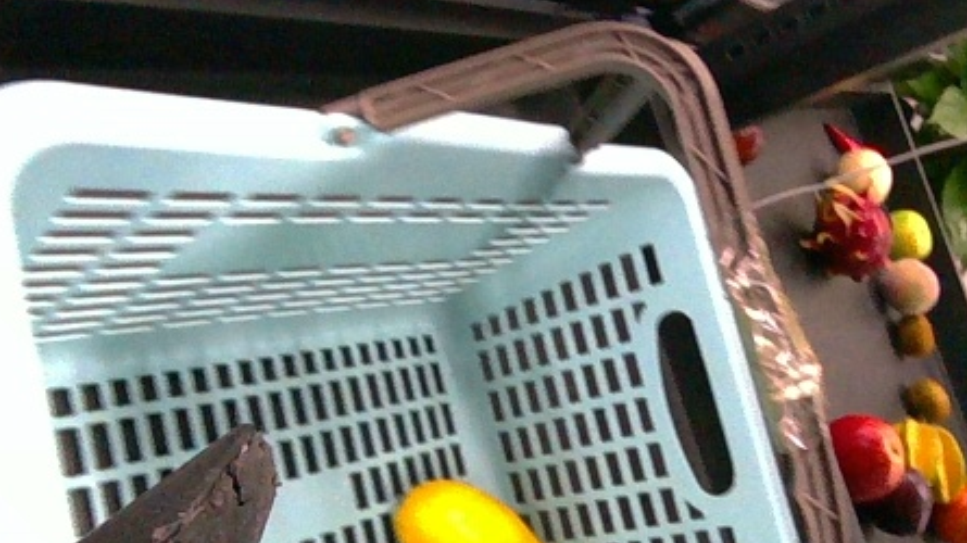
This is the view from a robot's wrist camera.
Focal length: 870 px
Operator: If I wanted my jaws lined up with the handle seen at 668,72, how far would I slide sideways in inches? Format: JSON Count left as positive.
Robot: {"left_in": -1.3}
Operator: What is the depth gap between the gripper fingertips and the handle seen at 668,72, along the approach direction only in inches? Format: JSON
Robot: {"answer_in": 7.7}
